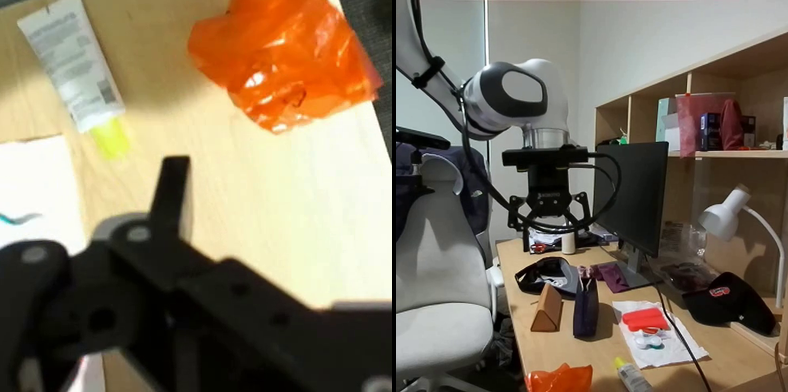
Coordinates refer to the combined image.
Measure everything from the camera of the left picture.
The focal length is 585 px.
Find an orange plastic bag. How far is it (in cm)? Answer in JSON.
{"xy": [283, 47], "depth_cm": 40.5}
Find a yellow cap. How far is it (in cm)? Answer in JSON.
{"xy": [111, 140], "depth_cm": 43.5}
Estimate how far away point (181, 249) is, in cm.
11.0
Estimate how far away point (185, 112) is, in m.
0.452
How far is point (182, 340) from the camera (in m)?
0.096
